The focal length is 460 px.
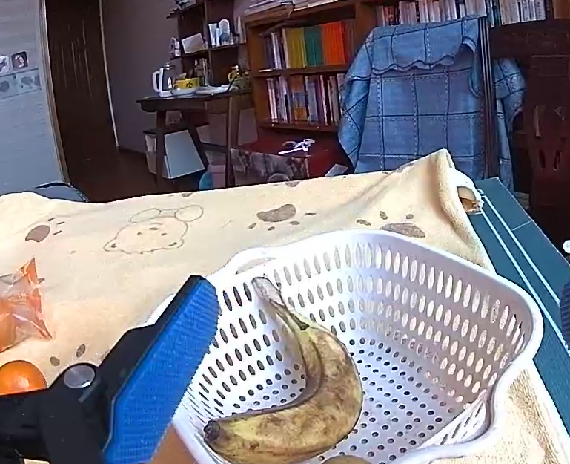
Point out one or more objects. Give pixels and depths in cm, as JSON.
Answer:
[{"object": "banana", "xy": [308, 405], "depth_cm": 20.9}, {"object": "white basket", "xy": [463, 301], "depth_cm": 23.6}]

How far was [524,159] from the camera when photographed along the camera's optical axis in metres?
1.150

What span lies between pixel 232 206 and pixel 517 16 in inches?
45.37

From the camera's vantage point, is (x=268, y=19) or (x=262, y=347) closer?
(x=262, y=347)

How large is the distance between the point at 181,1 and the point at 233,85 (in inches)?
42.38

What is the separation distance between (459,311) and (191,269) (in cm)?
26.2

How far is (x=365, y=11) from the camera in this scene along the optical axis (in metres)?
1.560

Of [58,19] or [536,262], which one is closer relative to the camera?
[536,262]

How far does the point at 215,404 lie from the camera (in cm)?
25.0

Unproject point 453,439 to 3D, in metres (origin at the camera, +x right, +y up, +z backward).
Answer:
(0.060, -0.083, -0.157)

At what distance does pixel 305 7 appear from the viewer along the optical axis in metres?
1.788

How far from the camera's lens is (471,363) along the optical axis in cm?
23.2

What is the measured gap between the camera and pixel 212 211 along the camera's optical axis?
0.542 metres

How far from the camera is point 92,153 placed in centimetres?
514.8

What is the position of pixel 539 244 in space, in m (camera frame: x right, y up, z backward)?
(0.235, -0.018, -0.380)

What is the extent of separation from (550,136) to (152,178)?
10.817 ft

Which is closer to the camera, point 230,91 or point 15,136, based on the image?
point 230,91

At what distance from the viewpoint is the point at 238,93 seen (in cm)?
229.0
